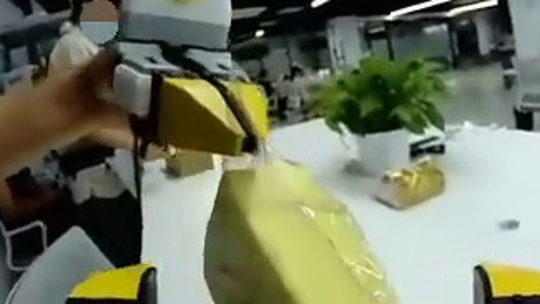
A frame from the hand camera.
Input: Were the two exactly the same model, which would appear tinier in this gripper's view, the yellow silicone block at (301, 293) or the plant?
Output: The plant
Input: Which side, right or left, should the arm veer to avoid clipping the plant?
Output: Left
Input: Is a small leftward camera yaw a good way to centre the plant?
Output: No
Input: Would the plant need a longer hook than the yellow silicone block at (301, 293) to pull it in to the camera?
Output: Yes
